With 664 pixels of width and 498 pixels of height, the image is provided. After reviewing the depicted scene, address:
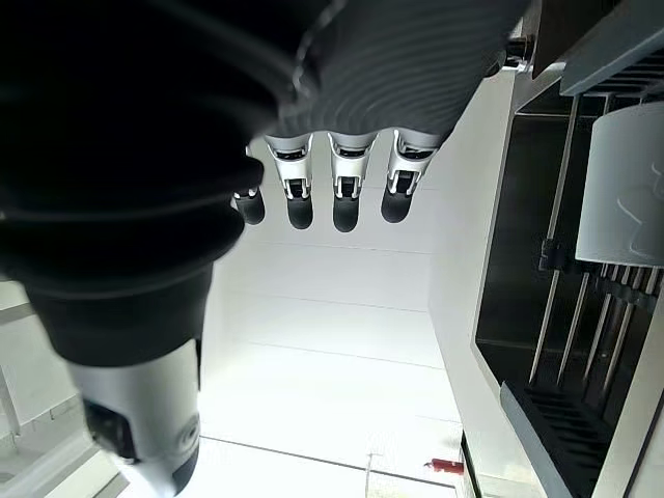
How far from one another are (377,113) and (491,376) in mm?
492

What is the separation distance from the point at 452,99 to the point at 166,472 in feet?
0.361

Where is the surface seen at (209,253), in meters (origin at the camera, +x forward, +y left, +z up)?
(0.059, 0.019, 0.002)

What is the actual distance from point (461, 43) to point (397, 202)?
10.4 cm

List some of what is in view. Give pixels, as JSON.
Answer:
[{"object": "cup", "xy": [621, 186]}]

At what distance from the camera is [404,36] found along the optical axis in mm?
65

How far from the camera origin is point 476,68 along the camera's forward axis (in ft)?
0.243

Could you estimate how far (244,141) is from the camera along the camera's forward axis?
63 millimetres

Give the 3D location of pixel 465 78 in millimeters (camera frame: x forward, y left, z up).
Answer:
(76, -35, 44)

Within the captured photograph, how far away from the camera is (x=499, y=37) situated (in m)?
0.067

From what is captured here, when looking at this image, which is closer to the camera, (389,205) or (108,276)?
(108,276)

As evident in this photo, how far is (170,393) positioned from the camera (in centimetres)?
6.5

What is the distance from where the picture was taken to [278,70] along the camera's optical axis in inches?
2.35

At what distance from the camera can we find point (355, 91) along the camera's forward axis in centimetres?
7.7

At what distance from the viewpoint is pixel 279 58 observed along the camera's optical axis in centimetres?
5.8

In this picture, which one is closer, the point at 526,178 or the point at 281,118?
the point at 281,118

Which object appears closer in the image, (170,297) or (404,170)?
(170,297)

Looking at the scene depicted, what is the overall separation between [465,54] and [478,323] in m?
0.562
